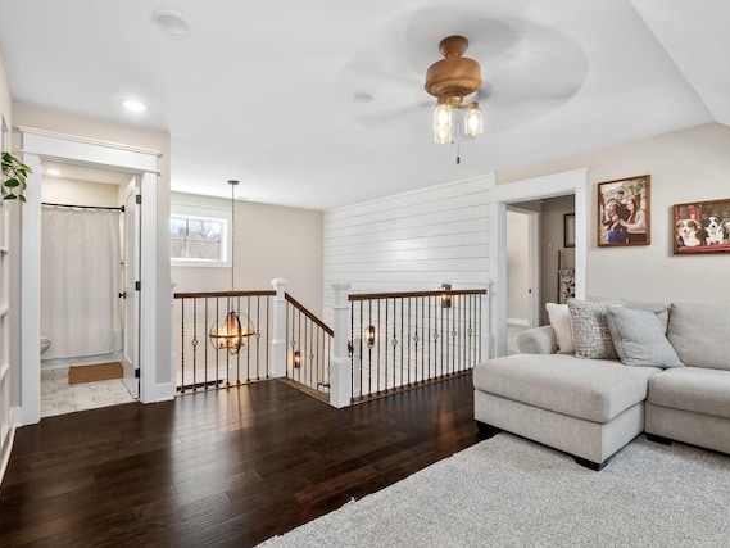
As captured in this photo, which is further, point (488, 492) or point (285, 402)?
point (285, 402)

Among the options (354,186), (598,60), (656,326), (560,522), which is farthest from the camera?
(354,186)

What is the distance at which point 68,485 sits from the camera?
7.01ft

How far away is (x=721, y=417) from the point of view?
2352mm

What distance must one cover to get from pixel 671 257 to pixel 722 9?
236cm

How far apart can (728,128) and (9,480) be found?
215 inches

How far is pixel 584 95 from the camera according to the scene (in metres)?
2.77

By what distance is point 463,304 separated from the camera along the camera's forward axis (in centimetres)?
483

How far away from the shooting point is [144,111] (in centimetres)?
311

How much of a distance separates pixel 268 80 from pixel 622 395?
9.85 ft

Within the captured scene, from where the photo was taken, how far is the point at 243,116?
321cm

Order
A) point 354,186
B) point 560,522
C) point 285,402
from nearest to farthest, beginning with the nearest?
point 560,522 → point 285,402 → point 354,186

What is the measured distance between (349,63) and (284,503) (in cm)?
249

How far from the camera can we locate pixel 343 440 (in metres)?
2.68

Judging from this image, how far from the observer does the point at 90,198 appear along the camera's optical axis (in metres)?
5.25

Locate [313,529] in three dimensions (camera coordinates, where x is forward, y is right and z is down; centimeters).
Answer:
(173, -23, 113)

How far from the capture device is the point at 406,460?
241 centimetres

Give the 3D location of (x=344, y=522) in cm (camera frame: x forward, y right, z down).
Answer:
(178, -9, 113)

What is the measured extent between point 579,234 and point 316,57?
3.13m

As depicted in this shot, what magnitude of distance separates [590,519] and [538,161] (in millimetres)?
3514

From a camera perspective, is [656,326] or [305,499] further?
[656,326]

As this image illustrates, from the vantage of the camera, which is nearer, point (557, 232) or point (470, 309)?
point (470, 309)

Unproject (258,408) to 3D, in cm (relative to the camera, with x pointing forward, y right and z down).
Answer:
(332, -90, 114)
